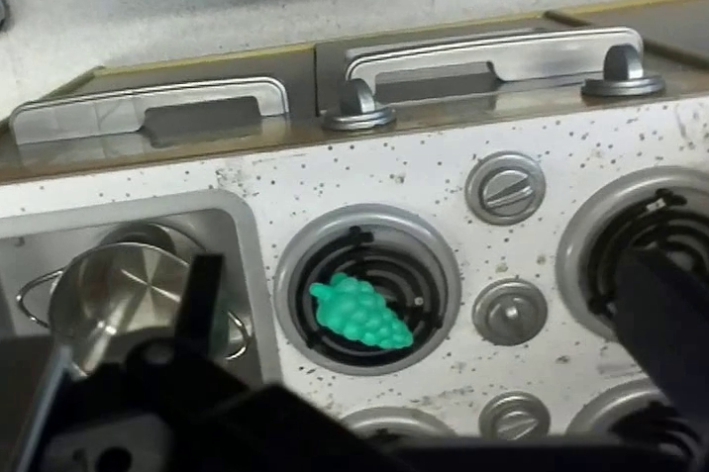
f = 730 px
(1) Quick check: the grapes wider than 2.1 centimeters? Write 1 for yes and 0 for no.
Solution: 1
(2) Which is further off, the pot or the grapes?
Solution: The pot
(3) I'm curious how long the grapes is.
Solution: About 8 centimeters
